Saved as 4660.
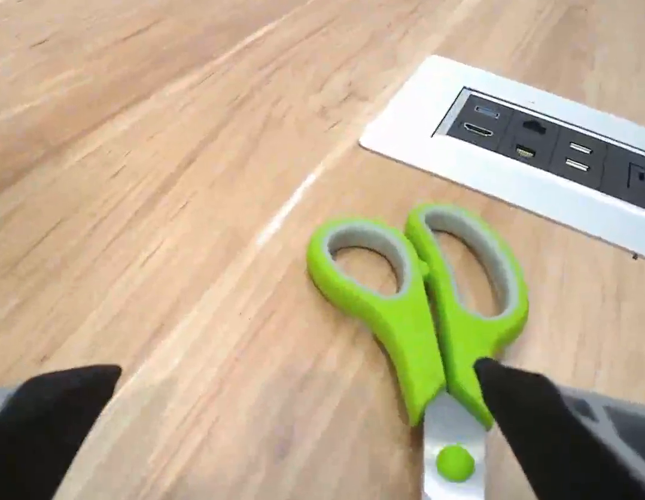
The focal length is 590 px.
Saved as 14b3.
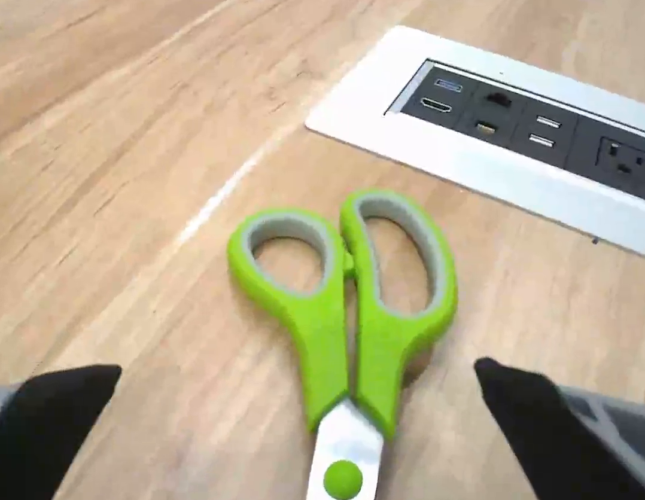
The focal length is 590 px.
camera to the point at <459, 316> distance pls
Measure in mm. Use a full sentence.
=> The estimated depth of the point at <459, 316> from the camera is 201mm.
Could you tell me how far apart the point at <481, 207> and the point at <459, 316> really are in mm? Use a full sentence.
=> From the point at <481, 207> to the point at <459, 316> it is 58mm.
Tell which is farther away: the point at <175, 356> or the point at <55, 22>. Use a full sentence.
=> Between the point at <55, 22> and the point at <175, 356>, the one that lies farther from the camera is the point at <55, 22>.
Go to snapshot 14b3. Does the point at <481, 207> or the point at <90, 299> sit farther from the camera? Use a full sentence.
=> Looking at the point at <481, 207> and the point at <90, 299>, the one further back is the point at <481, 207>.
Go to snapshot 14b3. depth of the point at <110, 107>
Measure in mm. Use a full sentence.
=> Seen from the camera, the point at <110, 107> lies at a depth of 265mm.
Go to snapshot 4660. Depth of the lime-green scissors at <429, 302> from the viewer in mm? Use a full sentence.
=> The distance between the lens and the lime-green scissors at <429, 302> is 203mm.
